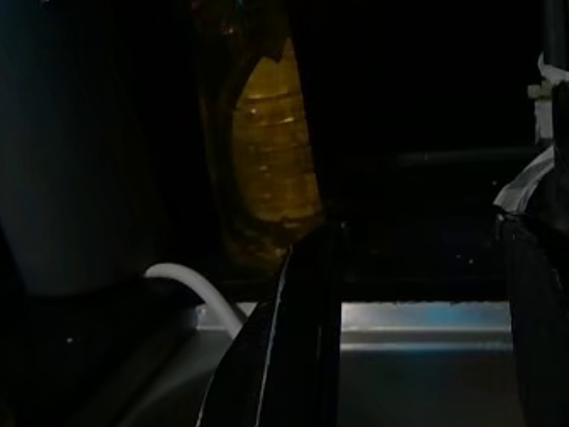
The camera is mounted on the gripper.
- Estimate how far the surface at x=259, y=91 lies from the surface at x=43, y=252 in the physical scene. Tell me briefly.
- roughly 18.6 centimetres
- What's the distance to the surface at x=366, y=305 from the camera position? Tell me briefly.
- About 44.6 centimetres from the camera.
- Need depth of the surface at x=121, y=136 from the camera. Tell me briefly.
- Maybe 49.1 centimetres.
